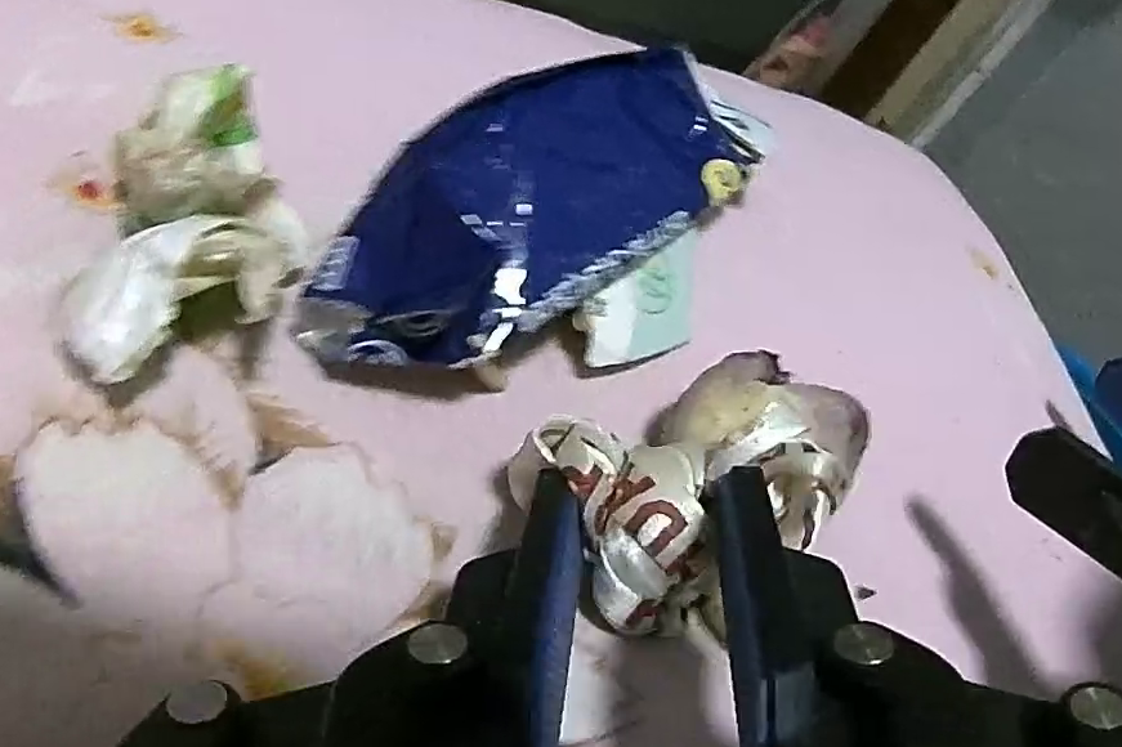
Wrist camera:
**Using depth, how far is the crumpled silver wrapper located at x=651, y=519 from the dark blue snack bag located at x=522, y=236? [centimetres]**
5.6 centimetres

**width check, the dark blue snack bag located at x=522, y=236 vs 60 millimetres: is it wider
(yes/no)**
no

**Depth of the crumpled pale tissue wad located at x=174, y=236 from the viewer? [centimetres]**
10.7 centimetres

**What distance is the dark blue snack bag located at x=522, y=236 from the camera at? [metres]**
0.139 metres

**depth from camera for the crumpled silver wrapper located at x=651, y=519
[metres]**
0.112 metres

